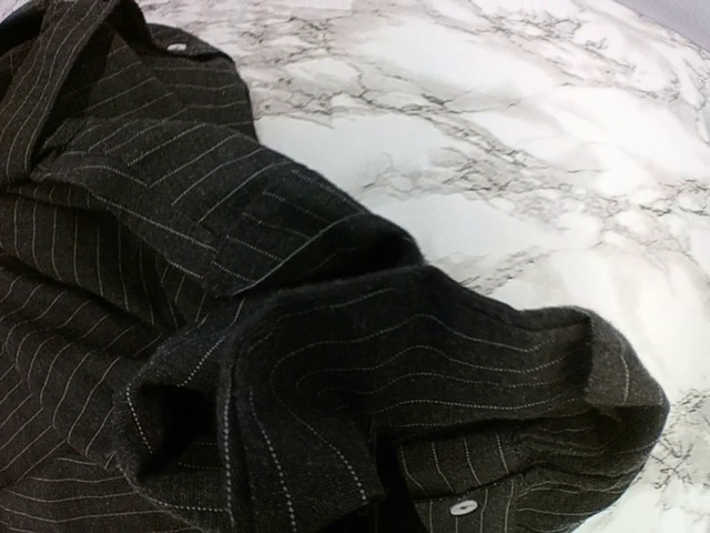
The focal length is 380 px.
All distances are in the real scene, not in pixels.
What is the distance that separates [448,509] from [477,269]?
0.359 feet

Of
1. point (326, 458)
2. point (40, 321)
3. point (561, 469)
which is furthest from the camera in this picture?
point (40, 321)

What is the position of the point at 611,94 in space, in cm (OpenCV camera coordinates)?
(18.7, -11.8, 20.5)

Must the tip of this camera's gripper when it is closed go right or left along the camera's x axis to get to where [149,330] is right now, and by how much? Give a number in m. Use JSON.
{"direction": "left", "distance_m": 0.083}

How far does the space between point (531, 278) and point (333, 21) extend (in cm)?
20.2

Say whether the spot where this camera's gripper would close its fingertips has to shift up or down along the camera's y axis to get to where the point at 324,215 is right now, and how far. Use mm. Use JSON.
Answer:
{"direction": "up", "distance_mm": 68}

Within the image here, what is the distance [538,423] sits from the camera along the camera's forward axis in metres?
0.12

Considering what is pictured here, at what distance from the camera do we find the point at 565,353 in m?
0.11

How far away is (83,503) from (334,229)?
15.1 cm

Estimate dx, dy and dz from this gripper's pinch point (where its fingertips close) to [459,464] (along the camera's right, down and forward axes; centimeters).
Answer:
(4.1, 2.2, 2.9)

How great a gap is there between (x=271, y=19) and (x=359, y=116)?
0.354 feet

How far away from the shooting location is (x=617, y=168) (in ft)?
0.62

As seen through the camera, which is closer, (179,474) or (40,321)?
(179,474)

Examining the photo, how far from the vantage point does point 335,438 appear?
0.09 metres

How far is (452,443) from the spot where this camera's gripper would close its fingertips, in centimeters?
5.1

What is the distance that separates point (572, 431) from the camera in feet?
0.38

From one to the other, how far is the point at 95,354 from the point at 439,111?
21.2 cm

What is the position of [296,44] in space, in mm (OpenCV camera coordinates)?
(-31, -139, 216)

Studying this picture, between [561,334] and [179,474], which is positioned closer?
[179,474]

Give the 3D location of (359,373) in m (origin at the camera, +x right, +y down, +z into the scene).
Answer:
(0.004, 0.032, 0.109)

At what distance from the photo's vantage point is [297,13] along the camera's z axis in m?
0.23

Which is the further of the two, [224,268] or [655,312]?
[655,312]

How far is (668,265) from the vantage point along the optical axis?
17.4 centimetres

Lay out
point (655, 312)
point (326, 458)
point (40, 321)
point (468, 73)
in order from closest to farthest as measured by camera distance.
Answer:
point (326, 458) → point (40, 321) → point (655, 312) → point (468, 73)

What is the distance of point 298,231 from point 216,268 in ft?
0.10

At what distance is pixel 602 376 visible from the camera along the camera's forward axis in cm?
10.4

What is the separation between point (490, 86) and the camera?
0.20 meters
